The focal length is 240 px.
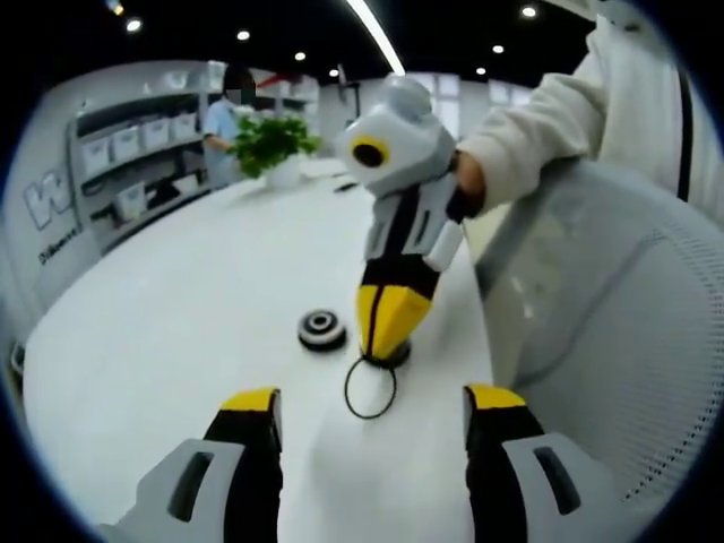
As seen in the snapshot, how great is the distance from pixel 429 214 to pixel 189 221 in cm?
81.5

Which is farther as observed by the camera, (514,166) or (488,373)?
(514,166)

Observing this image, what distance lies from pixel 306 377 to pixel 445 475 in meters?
0.129

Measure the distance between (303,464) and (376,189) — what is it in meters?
0.211

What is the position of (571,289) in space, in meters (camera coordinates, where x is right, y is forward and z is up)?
(0.197, 0.171, -0.010)

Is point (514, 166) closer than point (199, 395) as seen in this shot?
No

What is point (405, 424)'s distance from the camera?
0.142 metres

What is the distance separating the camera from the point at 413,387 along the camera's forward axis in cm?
16.8

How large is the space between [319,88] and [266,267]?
496.5 cm

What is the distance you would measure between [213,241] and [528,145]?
1.892ft

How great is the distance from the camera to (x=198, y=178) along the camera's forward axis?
1.986m

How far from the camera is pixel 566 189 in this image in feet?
0.641

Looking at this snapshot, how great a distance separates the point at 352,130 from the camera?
141 mm

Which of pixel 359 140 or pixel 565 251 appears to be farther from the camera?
pixel 565 251

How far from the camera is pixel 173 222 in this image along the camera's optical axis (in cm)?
67.2

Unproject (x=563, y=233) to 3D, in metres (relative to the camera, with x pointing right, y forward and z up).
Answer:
(0.214, 0.195, 0.050)

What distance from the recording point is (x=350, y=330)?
0.729ft

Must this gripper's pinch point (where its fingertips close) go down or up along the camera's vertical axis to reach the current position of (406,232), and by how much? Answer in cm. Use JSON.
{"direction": "up", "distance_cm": 9.4}

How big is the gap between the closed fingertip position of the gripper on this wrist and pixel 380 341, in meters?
0.035

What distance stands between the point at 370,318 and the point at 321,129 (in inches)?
193.83

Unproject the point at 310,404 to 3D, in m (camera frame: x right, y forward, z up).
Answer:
(-0.043, 0.158, -0.093)

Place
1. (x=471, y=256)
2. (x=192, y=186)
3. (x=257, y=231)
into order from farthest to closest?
(x=192, y=186), (x=257, y=231), (x=471, y=256)

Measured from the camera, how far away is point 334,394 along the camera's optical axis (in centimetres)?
16.6

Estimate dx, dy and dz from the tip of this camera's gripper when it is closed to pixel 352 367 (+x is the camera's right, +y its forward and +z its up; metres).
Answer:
(-0.016, 0.066, -0.011)

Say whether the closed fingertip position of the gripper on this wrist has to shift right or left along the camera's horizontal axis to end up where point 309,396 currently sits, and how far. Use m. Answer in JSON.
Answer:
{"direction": "left", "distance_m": 0.048}

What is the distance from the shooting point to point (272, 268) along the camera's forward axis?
32.6 centimetres

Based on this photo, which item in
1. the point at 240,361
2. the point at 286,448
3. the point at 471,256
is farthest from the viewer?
the point at 471,256
